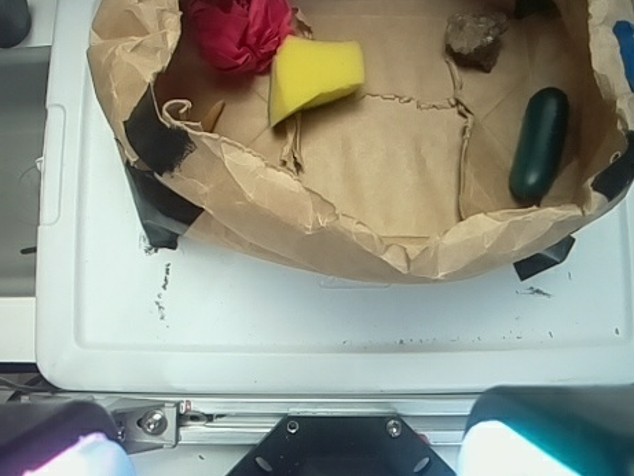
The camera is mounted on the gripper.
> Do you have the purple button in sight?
no
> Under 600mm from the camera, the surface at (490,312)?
yes
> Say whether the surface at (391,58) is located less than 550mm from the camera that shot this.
yes
